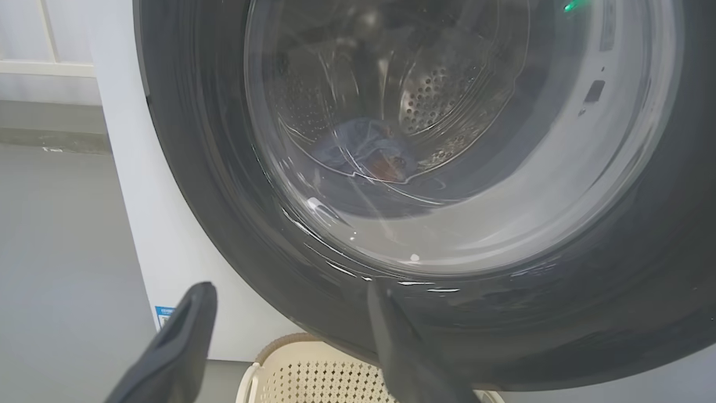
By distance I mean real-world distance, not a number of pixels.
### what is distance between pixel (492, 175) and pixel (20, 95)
48.1 in

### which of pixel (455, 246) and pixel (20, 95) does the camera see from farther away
Pixel (20, 95)

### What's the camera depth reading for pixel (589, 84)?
16.0 in

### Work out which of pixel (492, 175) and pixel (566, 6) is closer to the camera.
Pixel (566, 6)

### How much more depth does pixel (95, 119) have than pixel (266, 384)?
19.4 in

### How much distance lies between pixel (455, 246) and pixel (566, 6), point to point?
10.3 in

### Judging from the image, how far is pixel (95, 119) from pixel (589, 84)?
42.7 in

